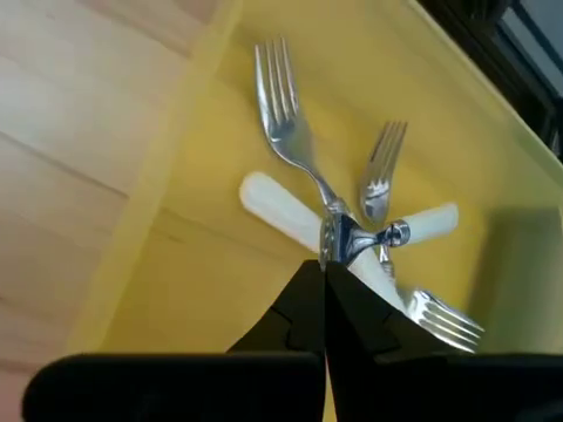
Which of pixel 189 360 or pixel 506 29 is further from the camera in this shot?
pixel 506 29

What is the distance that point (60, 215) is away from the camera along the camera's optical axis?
0.444 ft

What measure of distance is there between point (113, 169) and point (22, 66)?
4.4cm

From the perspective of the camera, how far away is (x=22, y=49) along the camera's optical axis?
0.419 ft

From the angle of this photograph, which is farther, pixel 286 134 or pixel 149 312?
pixel 286 134

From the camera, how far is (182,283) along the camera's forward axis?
0.160m

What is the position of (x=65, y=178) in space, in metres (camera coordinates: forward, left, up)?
(0.136, 0.077, 0.011)

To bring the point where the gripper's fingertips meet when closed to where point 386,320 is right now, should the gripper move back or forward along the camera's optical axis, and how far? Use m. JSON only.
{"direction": "back", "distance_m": 0.039}

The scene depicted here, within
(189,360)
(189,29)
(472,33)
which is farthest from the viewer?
(472,33)

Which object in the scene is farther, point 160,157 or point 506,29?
point 506,29

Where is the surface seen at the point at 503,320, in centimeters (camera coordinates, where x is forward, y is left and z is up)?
(25.1, -14.8, -7.3)

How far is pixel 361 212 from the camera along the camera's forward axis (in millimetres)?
208

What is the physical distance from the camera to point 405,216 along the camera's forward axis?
22.7 cm

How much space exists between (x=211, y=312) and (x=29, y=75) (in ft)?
0.369

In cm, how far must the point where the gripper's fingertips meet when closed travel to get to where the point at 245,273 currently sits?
7.3

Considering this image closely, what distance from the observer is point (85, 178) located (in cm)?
13.9

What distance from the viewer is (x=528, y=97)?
27.1cm

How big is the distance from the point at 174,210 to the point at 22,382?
8.0 centimetres

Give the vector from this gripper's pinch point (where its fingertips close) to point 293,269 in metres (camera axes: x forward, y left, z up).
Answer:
(0.080, 0.005, -0.009)

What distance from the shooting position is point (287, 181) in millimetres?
186

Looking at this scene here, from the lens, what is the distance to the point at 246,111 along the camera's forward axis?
0.172 metres

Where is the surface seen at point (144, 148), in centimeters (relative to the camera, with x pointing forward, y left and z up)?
(15.0, 5.3, 2.4)

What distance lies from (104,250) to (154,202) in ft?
0.084

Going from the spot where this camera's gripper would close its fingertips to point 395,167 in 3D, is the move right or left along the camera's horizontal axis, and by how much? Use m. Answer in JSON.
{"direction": "right", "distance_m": 0.055}

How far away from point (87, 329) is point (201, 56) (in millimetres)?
117

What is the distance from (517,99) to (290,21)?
19.1 cm

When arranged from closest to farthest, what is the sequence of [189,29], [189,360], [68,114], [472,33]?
[189,360], [68,114], [189,29], [472,33]
